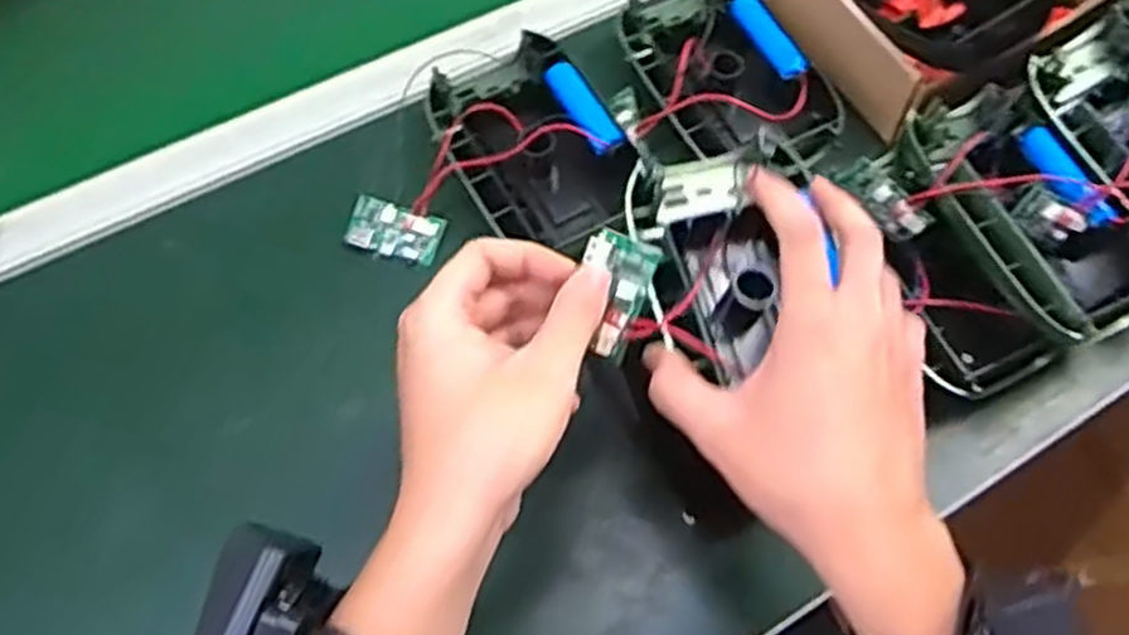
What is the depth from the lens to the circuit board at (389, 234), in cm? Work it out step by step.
Opposite edges: (349, 219), (439, 248)
True size across the view ≈ 5.8 cm
Size in the image = √((439 - 349)² + (248 - 219)²) = 95 px
Focal length ≈ 940 px
Depth = focal length × true size / size in the image = 940 × 5.8 / 95 = 57.4 cm
